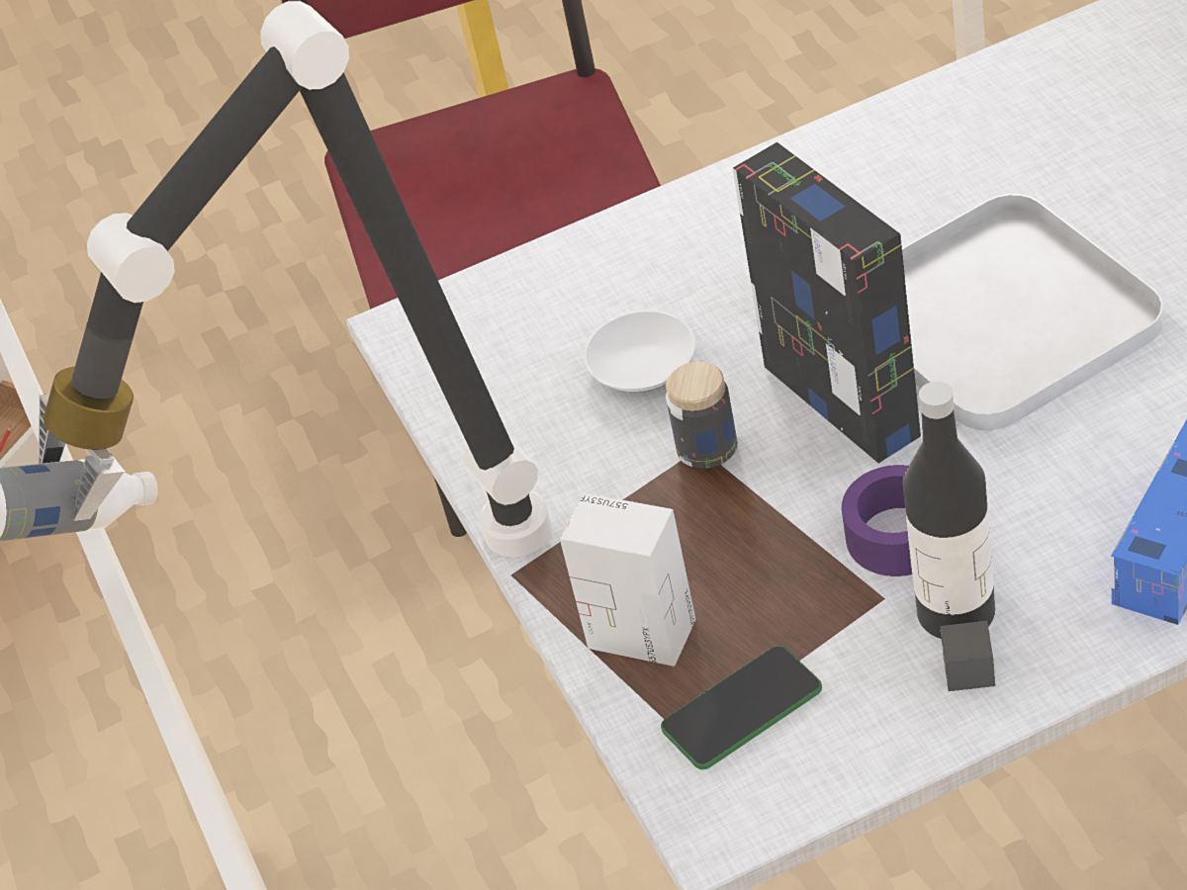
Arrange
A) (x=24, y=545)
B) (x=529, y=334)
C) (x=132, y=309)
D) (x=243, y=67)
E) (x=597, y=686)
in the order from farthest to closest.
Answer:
(x=243, y=67) → (x=24, y=545) → (x=529, y=334) → (x=597, y=686) → (x=132, y=309)

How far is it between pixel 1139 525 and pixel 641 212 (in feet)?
2.616

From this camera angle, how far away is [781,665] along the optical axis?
7.904 feet

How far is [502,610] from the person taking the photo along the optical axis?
361.0 centimetres

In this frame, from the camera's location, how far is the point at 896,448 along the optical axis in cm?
258.6

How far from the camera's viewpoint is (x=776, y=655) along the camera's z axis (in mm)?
2419

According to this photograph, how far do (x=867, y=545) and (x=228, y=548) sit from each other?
61.64 inches

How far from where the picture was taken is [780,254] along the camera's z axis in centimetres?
251.8

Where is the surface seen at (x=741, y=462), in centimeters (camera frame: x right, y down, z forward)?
(15.5, 1.8, 261.6)

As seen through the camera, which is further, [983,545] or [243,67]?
[243,67]

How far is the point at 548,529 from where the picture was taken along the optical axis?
8.452 ft

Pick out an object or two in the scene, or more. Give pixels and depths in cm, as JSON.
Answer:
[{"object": "phone", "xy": [741, 707], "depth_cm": 238.1}, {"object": "bottle", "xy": [54, 499], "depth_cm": 219.0}]

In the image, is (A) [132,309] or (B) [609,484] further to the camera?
(B) [609,484]

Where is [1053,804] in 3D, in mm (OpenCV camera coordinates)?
(594, 464, 3224)

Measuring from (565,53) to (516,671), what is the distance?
142.5 cm

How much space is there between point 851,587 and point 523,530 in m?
0.340

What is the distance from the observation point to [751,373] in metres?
2.706

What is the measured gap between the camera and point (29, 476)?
2186 mm
